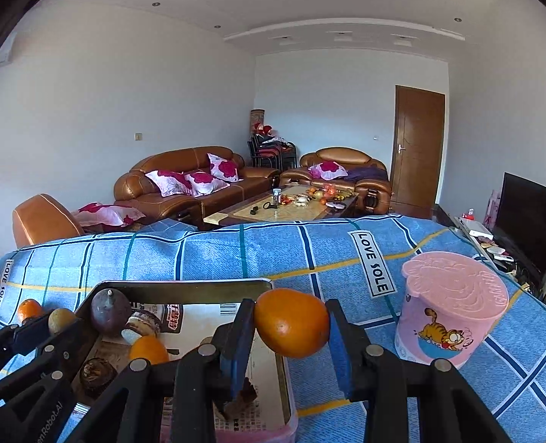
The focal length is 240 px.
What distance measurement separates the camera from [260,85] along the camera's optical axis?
4.082 metres

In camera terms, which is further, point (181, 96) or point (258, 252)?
point (181, 96)

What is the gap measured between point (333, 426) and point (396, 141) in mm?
4285

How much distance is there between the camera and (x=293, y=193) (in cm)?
205.8

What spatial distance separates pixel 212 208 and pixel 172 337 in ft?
6.837

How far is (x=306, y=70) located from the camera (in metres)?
3.692

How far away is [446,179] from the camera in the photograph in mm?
3197

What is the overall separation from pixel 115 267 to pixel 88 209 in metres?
1.405

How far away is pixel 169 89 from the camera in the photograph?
250.3 centimetres

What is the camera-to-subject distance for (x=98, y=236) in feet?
0.924

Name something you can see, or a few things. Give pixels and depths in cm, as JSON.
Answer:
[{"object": "pink cup", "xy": [450, 309], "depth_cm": 11.8}]

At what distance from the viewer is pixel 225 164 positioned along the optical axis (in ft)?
9.975

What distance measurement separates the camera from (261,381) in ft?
0.509

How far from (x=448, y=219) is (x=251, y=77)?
432.2cm

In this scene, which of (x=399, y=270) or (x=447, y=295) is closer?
(x=447, y=295)

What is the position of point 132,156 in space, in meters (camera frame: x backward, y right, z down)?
(-2.260, -1.613, -0.780)

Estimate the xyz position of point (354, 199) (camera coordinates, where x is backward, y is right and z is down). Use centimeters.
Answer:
(-200.4, 72.5, -20.2)

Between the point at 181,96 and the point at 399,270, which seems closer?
the point at 399,270
